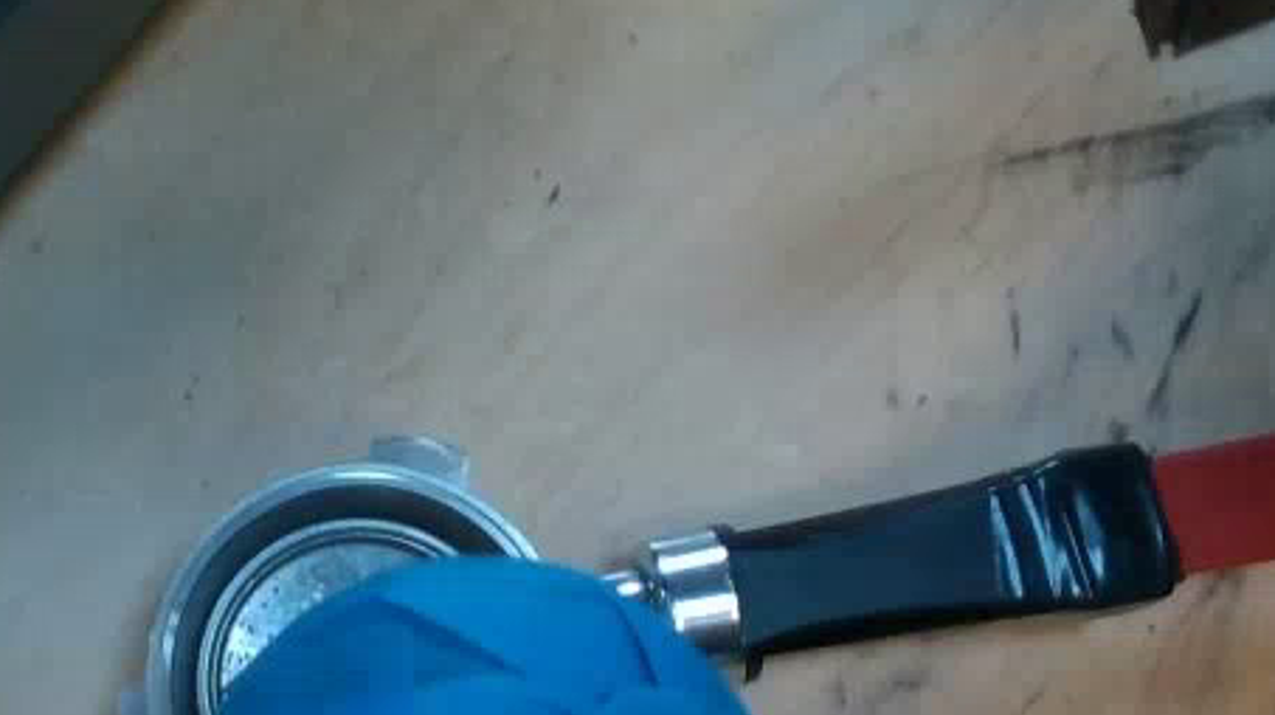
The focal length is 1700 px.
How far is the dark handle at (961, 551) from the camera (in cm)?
26.2
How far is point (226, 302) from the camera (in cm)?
28.6
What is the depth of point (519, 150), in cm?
29.9
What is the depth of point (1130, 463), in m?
0.266
